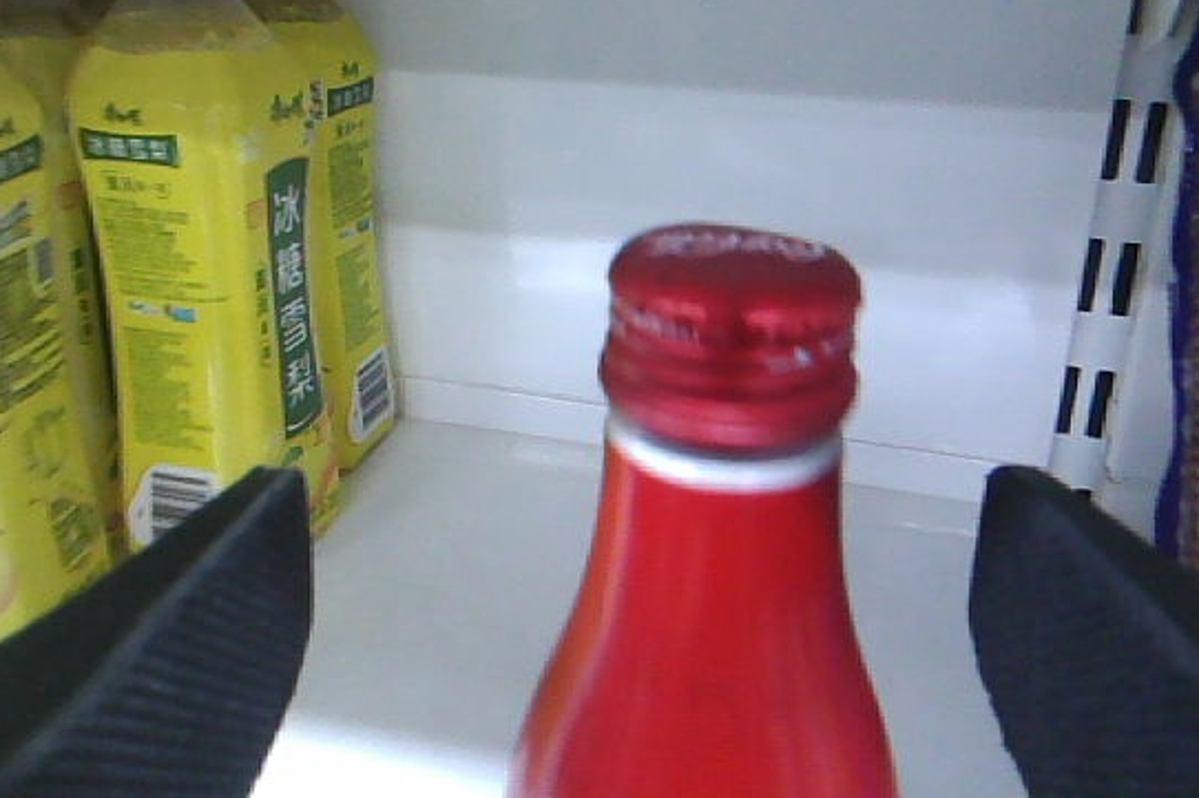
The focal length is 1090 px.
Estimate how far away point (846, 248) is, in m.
0.41
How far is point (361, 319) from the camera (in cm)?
42.2
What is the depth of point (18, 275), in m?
0.30
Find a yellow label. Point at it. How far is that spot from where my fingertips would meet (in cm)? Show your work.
Where the fingertips would meet: pixel (647, 545), depth ≈ 12.0 cm
Yellow label: pixel (332, 51), depth ≈ 39.9 cm
Forward = object depth − fingertip depth = 39.9 − 12.0 = 27.9 cm
Right of the fingertips ≈ -11.4 cm
Down from the fingertips ≈ -11.1 cm
Straight-line distance = √(forward² + right² + down²) = √(27.9² + (-11.4)² + (-11.1)²) = 32.1 cm
